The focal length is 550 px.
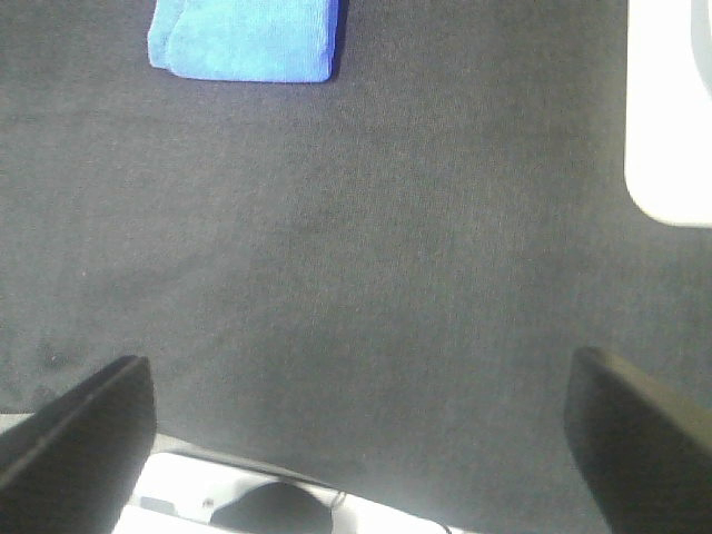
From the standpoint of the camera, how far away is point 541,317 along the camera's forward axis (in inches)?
14.48

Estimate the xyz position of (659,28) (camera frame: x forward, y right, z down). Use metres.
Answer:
(0.360, 0.194, -0.141)

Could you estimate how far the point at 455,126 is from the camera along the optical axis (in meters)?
0.40

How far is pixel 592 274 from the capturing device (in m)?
0.36

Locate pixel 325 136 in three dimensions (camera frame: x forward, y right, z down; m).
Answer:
(0.423, -0.023, -0.085)

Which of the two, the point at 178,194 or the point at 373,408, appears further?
the point at 178,194

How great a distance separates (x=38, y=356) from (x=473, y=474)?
0.36m

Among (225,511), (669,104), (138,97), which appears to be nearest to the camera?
(669,104)

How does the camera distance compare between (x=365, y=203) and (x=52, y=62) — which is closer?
(x=365, y=203)

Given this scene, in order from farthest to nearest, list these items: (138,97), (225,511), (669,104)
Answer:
(138,97) → (225,511) → (669,104)

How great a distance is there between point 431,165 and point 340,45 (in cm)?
12.0

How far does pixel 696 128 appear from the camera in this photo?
1.133 feet

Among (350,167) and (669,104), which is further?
(350,167)

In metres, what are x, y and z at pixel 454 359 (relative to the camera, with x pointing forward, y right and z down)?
(0.380, 0.067, 0.076)

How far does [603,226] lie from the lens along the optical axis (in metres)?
0.36

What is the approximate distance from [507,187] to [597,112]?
2.94 inches

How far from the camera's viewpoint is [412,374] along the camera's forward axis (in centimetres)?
38.7

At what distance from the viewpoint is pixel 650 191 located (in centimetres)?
35.4

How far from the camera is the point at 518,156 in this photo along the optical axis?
38.2 cm

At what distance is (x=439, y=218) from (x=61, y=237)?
323mm

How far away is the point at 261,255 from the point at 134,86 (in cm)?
19.0

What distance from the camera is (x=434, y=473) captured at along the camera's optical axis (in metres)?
0.38

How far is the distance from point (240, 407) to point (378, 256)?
0.15 m
